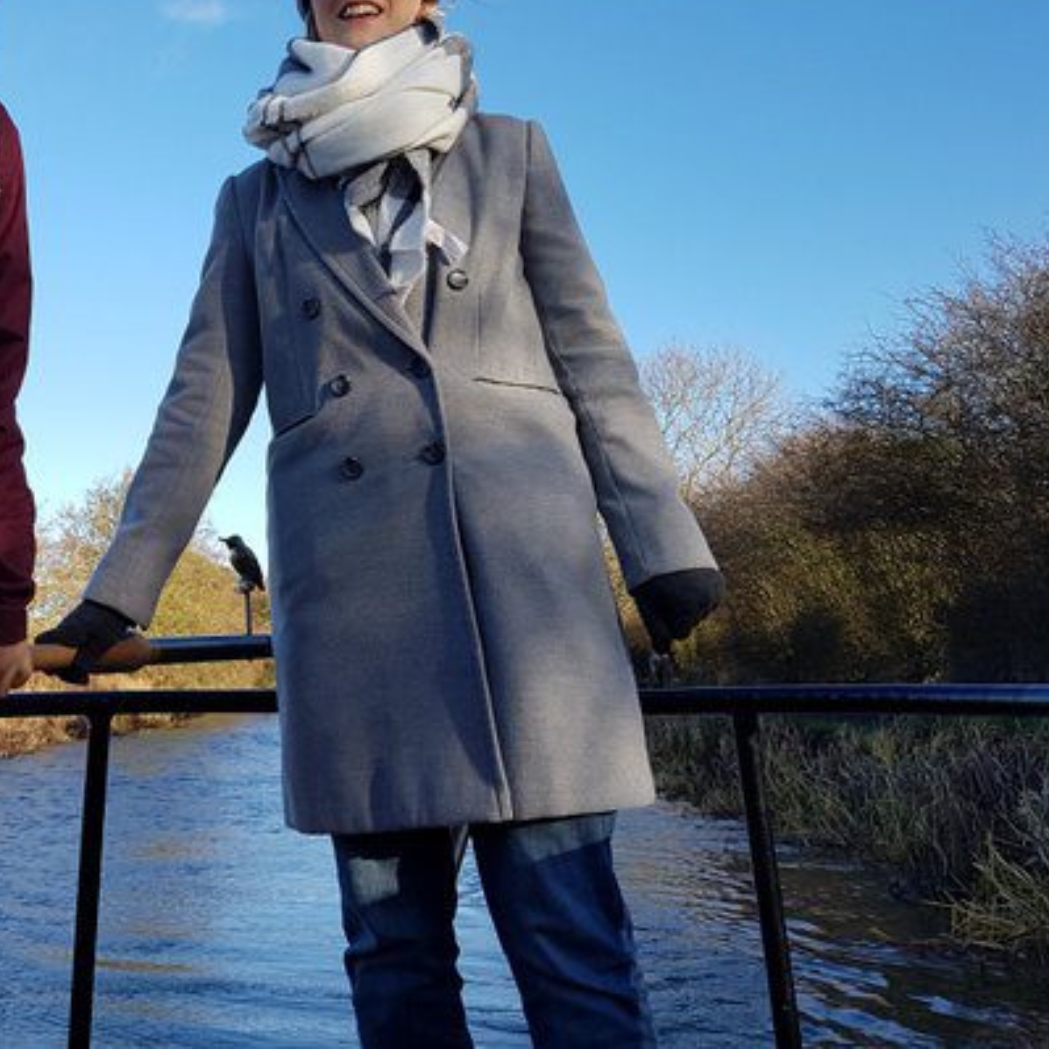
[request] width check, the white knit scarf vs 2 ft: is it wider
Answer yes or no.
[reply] No
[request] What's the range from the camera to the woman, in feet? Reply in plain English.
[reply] Roughly 6.4 ft.
